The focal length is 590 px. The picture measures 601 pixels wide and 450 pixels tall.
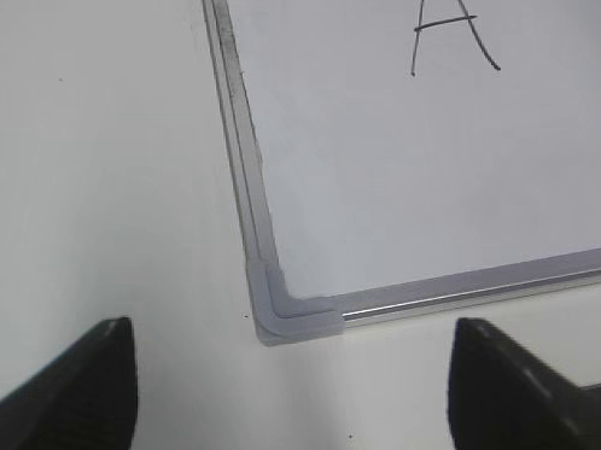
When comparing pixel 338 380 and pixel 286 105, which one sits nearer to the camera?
pixel 338 380

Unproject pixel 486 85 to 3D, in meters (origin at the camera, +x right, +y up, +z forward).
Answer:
(0.125, 0.094, 0.406)

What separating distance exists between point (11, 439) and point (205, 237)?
286 millimetres

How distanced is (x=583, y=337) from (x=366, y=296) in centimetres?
11.6

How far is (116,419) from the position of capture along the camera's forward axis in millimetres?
107

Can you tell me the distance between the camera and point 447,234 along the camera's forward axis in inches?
14.07

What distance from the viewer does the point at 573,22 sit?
429mm

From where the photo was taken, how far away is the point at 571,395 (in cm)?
9.0

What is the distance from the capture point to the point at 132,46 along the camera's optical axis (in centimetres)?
43.0

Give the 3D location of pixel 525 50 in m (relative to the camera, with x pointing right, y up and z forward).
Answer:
(0.155, 0.121, 0.419)

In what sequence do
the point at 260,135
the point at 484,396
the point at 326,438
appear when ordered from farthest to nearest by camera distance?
1. the point at 260,135
2. the point at 326,438
3. the point at 484,396

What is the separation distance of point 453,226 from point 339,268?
73 mm

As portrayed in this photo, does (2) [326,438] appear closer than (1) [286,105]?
Yes

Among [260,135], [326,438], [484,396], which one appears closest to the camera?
[484,396]

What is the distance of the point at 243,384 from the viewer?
1.053 feet

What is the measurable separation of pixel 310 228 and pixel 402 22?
17.9 cm

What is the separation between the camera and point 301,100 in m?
0.404

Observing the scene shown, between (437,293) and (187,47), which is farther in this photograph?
(187,47)

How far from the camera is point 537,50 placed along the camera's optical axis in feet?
1.373

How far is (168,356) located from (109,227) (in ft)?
0.302

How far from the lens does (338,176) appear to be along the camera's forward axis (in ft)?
1.235

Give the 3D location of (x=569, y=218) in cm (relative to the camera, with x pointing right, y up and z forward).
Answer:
(15.7, 0.4, 36.1)

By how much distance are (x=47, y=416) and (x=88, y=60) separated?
39.2 cm
